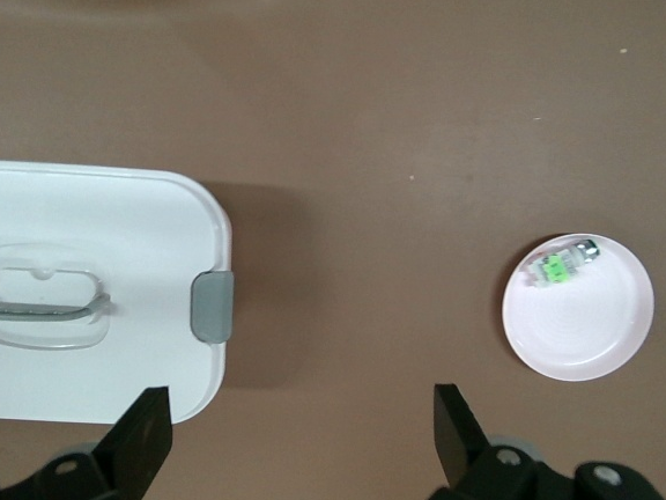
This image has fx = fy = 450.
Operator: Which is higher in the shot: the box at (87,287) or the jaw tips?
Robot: The box at (87,287).
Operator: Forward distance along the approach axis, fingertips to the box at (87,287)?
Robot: About 24.2 cm.
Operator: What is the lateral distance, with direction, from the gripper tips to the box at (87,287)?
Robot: Left: 21.0 cm.
